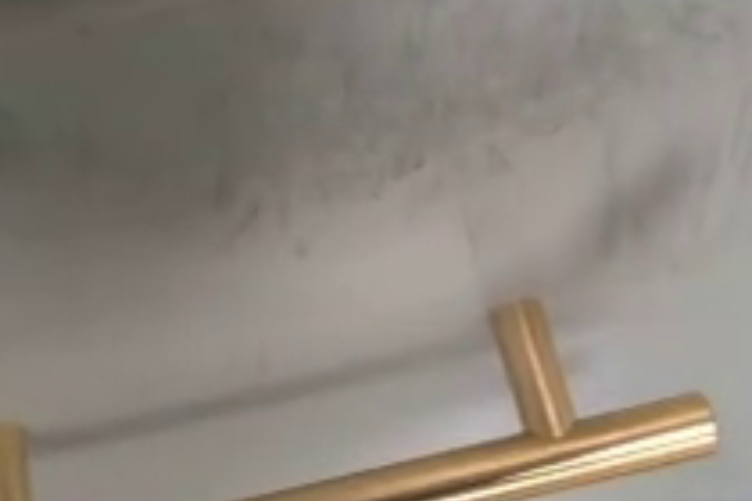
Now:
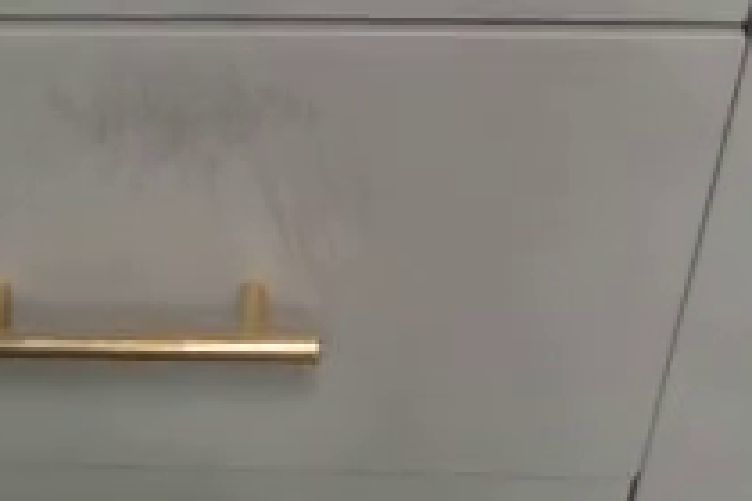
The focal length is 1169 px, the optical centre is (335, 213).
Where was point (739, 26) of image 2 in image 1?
out of view
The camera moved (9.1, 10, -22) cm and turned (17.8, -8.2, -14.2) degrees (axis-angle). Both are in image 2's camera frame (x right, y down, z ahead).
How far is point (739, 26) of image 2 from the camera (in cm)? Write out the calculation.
Match in image 1: out of view, so can't triangulate
Estimated depth ≈ 33.1 cm
